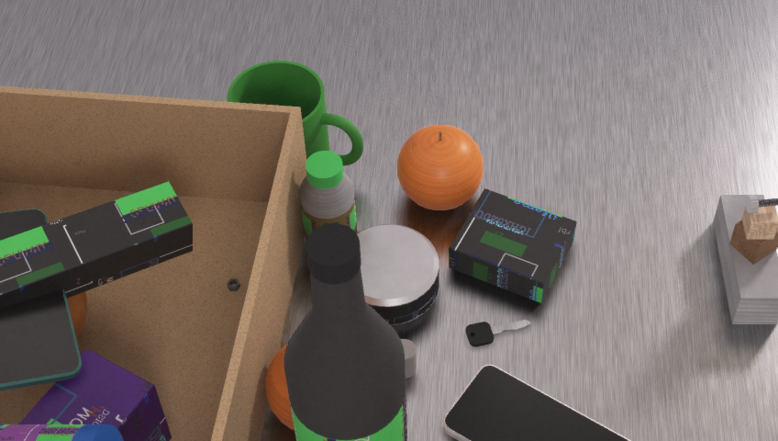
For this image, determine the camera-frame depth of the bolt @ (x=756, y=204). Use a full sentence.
The bolt @ (x=756, y=204) appears at a camera distance of 95.4 centimetres.
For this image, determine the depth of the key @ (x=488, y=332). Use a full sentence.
The key @ (x=488, y=332) appears at a camera distance of 99.8 centimetres.
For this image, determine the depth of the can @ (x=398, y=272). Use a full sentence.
The can @ (x=398, y=272) appears at a camera distance of 99.9 centimetres.
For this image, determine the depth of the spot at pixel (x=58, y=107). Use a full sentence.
The spot at pixel (x=58, y=107) appears at a camera distance of 102.8 centimetres.
